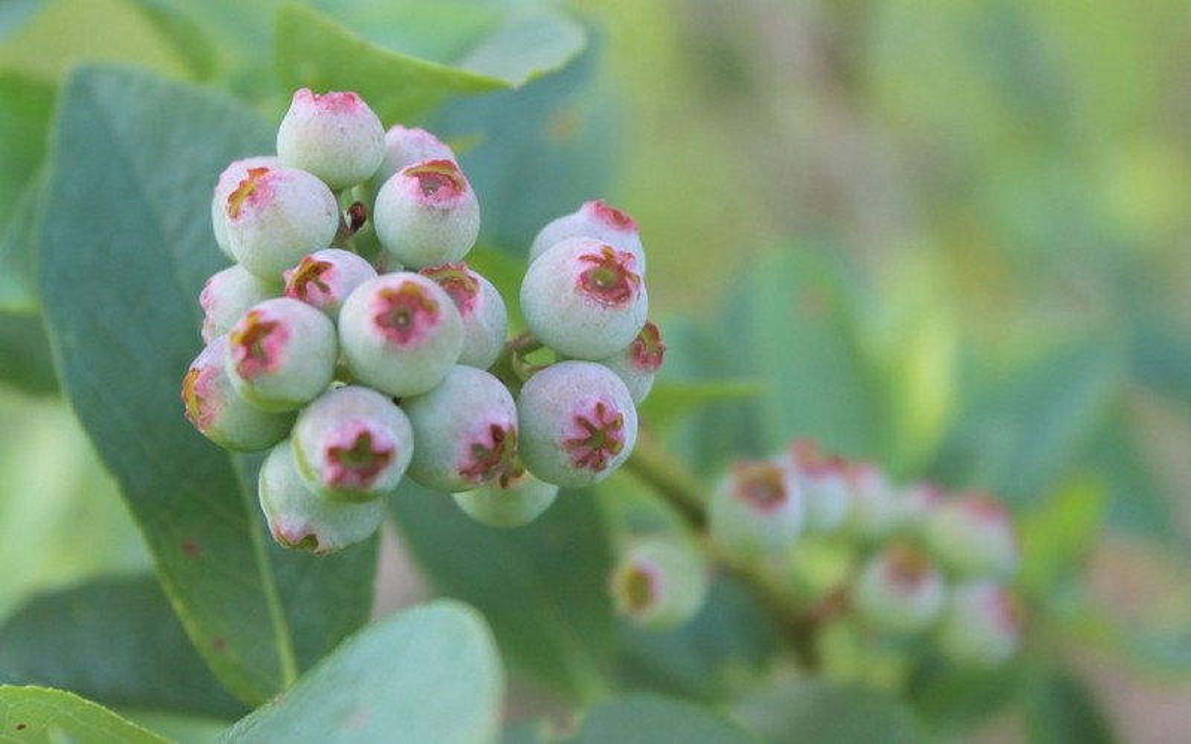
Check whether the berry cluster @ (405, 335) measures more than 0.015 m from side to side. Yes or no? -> Yes.
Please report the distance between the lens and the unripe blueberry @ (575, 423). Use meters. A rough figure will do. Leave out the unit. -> 0.17
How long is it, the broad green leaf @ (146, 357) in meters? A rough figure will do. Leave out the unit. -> 0.06
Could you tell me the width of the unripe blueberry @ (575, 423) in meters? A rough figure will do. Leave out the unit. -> 0.01
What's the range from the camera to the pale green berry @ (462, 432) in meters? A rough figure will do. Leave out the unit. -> 0.17
